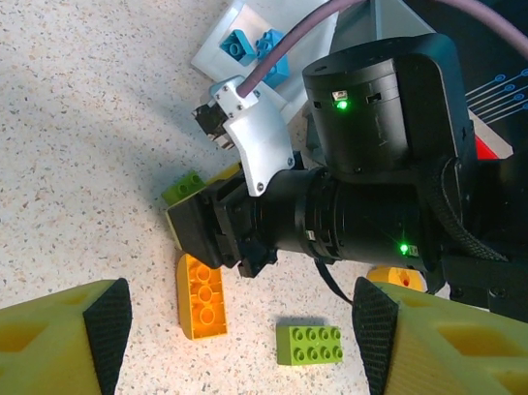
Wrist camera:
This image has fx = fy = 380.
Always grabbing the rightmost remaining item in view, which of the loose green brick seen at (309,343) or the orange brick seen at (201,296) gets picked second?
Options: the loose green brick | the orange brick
the orange brick

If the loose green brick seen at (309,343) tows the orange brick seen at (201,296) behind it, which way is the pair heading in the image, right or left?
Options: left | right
right

